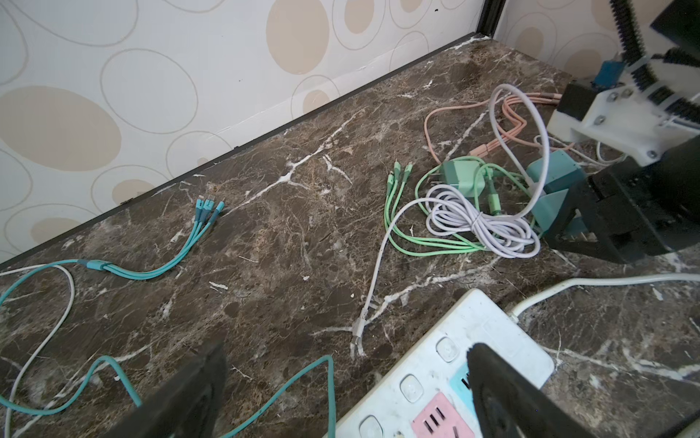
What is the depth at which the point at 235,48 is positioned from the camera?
349mm

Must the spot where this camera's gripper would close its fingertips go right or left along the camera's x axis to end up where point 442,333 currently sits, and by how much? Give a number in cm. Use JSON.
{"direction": "right", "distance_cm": 8.3}

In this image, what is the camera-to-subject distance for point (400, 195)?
0.32 m

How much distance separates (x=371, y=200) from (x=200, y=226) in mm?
230

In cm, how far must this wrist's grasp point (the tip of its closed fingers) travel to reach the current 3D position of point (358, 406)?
13.2

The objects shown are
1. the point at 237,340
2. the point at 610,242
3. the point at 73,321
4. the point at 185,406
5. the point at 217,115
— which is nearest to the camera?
the point at 185,406

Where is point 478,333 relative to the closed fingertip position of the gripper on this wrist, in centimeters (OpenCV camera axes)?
(11.3, 4.0, 11.4)

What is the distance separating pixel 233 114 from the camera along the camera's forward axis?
0.40m

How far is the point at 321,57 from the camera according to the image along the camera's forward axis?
42.1 cm

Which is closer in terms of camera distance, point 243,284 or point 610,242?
point 610,242

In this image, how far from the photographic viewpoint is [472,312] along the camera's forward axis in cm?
21.7

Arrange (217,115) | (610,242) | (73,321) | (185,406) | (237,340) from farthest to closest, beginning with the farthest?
(217,115) → (73,321) → (237,340) → (610,242) → (185,406)

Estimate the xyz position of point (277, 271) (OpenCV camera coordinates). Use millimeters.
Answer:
(-82, 58, 288)

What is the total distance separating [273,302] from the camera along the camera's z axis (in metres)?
0.27

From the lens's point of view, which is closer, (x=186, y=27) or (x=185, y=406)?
(x=185, y=406)

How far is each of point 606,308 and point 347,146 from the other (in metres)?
0.34

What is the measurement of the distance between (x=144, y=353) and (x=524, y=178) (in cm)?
48.0

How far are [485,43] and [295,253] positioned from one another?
0.54 m

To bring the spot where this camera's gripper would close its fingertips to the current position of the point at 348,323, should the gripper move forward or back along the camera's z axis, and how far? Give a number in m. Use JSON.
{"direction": "forward", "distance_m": 0.158}

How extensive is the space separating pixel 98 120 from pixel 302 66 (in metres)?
0.29

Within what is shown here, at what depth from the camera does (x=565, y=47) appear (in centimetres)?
46.4

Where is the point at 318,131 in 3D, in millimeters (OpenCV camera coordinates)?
(-47, -135, 406)

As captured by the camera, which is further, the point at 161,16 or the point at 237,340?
the point at 161,16

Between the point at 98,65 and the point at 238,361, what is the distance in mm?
356

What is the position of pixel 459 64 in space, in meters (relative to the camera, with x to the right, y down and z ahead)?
(0.214, -0.273, 0.462)

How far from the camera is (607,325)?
0.750ft

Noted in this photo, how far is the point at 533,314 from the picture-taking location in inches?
9.42
